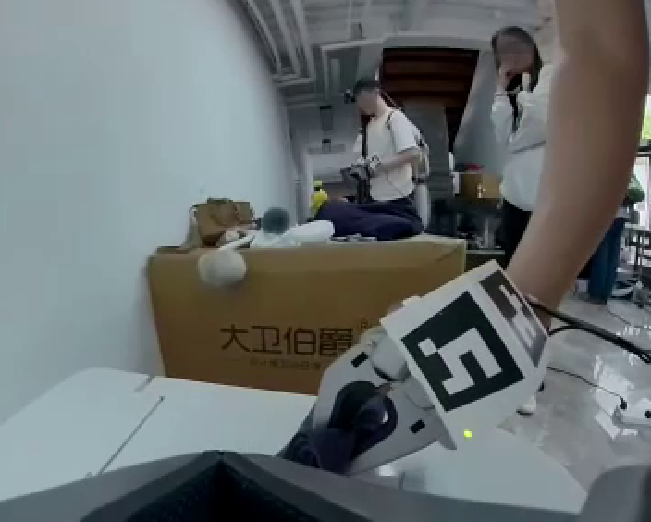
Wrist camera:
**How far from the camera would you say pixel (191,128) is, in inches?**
About 39.5 inches

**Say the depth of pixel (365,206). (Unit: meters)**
About 0.918 meters

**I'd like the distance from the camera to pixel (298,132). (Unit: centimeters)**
About 372.3 centimeters

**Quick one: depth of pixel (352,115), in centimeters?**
About 373.0 centimeters

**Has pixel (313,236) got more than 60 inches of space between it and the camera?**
No

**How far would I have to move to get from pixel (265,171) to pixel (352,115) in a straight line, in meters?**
About 2.202 meters

